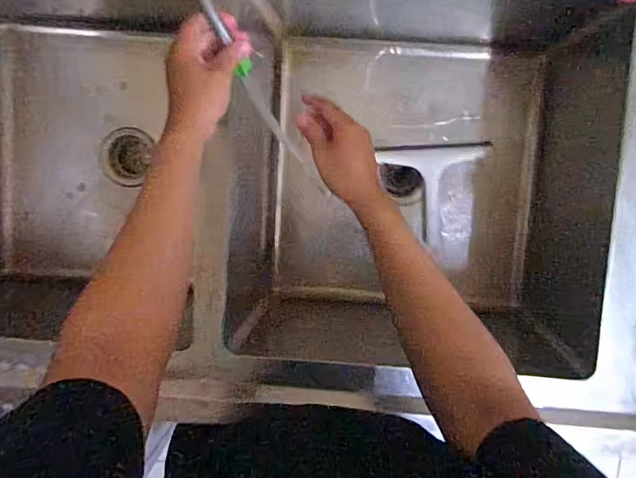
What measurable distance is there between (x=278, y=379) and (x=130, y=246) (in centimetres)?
34.2

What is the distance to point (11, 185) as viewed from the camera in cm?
94.8

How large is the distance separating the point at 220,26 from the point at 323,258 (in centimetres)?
51.1

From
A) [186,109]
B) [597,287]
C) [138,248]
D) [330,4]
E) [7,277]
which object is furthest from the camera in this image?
[7,277]

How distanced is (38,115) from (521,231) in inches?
38.45

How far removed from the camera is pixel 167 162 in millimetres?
471

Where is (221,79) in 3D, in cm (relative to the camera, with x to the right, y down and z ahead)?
(-10.4, -17.5, 49.5)

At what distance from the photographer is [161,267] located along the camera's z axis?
45.2cm

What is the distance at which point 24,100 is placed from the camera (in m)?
0.92

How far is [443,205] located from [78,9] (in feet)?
2.63

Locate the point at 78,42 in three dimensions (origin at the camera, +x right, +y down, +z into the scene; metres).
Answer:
(-0.476, -0.395, 0.925)

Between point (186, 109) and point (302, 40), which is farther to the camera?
point (302, 40)

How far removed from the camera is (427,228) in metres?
0.88

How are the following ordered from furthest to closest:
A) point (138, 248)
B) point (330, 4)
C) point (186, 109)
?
1. point (330, 4)
2. point (186, 109)
3. point (138, 248)

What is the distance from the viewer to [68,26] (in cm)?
90.6

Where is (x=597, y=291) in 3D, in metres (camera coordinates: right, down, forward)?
(0.380, 0.070, 0.598)

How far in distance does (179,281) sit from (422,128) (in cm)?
57.9

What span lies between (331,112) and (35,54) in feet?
2.30

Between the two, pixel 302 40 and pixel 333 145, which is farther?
pixel 302 40

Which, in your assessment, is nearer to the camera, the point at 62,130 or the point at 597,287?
the point at 597,287

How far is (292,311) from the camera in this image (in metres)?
0.79

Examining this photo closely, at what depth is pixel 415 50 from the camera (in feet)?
2.67

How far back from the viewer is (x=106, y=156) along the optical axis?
91.7cm
